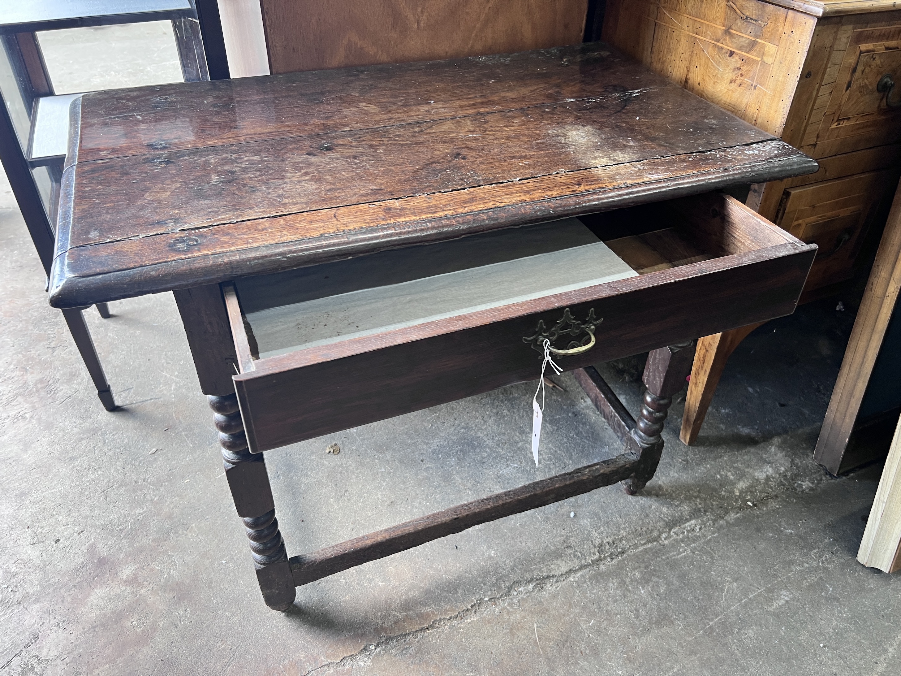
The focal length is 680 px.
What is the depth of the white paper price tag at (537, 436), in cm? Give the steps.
Edge pixels: (537, 402), (536, 466)
Actual size ≈ 10.0 cm
Apparent size = √((537 − 536)² + (466 − 402)²) = 64 px
Distance from the camera = focal length × actual size ÷ apparent size = 680 × 10.0 ÷ 64 = 106.2 cm
